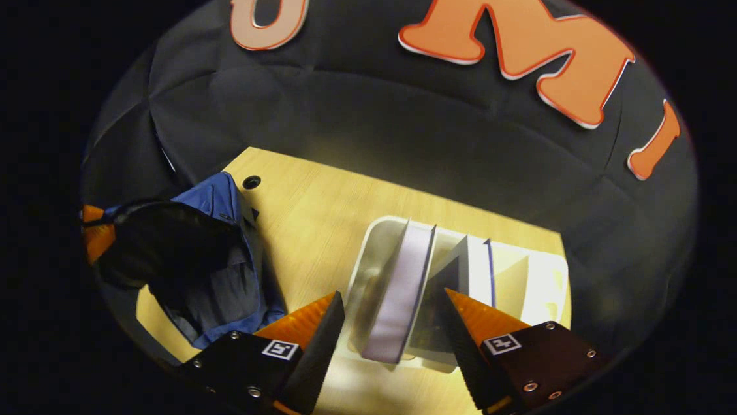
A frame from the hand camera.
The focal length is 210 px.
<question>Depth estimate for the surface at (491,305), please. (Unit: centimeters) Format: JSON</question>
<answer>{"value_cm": 15.6}</answer>
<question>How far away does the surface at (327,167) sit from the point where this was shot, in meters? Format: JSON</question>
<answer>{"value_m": 0.602}</answer>
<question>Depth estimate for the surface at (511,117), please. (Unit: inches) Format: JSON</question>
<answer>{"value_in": 10.5}</answer>
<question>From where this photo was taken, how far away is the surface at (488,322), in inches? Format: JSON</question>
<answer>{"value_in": 3.4}</answer>
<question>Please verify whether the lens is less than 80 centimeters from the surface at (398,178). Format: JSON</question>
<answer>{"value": true}</answer>
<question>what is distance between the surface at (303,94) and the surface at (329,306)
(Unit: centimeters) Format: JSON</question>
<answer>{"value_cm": 42.4}</answer>
